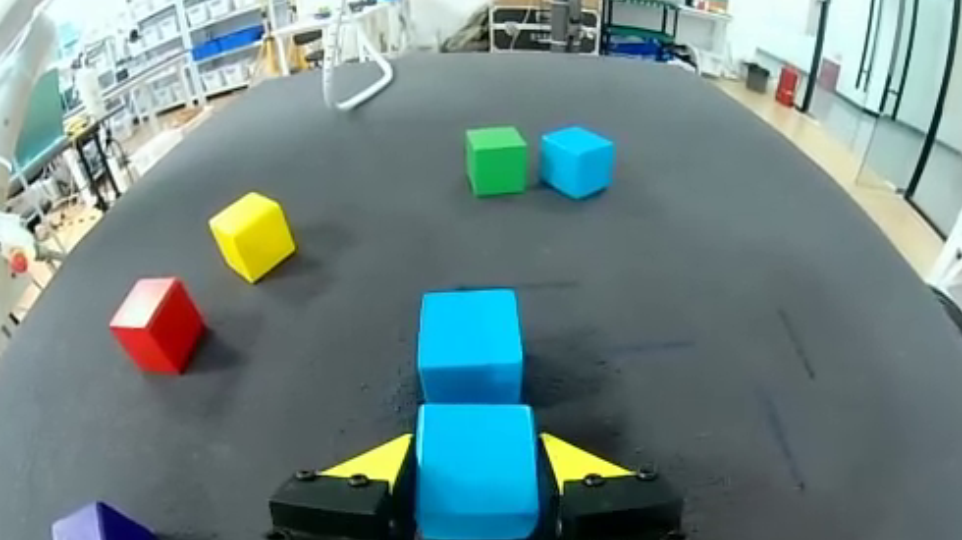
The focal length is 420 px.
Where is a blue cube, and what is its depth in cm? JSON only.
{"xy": [476, 450], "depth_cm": 9.2}
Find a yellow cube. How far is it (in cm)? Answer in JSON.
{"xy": [250, 230], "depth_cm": 17.0}
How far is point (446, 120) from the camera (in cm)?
32.4
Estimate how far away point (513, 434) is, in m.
0.095
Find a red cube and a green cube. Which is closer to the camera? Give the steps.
Red cube: at (158, 324), depth ≈ 12.8 cm
Green cube: at (493, 148), depth ≈ 21.7 cm
Compare the depths: 12.8 < 21.7
Closer: red cube
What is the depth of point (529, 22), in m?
3.033
